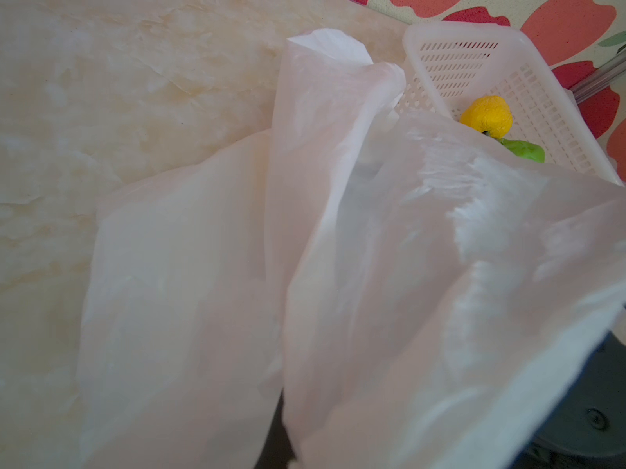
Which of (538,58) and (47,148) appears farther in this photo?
(538,58)

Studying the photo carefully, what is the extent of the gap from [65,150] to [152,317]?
16.5 cm

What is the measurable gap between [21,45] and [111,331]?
0.276 m

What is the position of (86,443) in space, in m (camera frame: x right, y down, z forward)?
(-0.163, 0.140, 0.184)

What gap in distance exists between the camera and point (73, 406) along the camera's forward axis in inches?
7.32

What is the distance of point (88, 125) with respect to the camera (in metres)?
0.242

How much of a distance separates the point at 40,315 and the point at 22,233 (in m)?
0.064

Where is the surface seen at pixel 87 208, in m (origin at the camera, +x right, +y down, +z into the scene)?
(-0.200, -0.022, 0.223)

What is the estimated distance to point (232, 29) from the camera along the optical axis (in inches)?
13.40

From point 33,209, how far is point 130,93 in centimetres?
13.8

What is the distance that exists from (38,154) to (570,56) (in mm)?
978

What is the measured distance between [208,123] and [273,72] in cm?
12.1

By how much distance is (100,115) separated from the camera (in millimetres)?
249

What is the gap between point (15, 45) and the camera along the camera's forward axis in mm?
238

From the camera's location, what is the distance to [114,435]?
0.189 meters

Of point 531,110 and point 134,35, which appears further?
point 531,110

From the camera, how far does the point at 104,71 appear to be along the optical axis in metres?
0.262

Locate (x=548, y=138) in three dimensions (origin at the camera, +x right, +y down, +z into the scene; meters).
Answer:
(0.352, -0.135, 0.409)

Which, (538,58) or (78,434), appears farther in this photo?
(538,58)

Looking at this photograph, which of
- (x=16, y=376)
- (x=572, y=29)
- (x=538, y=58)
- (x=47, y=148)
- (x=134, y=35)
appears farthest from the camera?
(x=572, y=29)

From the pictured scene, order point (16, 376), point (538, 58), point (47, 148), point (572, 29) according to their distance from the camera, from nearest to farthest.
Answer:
point (16, 376), point (47, 148), point (538, 58), point (572, 29)

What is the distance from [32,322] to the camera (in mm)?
189

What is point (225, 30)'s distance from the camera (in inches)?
13.21
